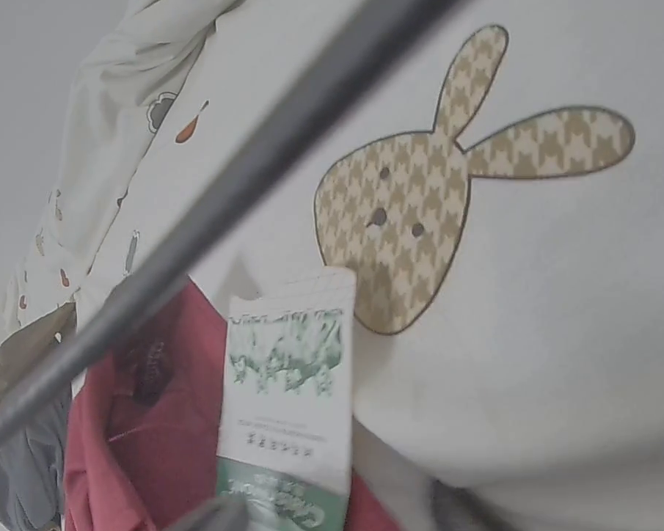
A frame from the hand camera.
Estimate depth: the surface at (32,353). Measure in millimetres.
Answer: 527 mm
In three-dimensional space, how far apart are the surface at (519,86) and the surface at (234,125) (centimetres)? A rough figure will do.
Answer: 15 cm
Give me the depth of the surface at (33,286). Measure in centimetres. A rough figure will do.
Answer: 87 cm
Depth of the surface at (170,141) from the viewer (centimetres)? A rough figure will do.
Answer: 30 cm
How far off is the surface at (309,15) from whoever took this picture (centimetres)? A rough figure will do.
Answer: 17 cm
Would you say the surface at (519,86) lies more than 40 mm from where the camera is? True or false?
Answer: true
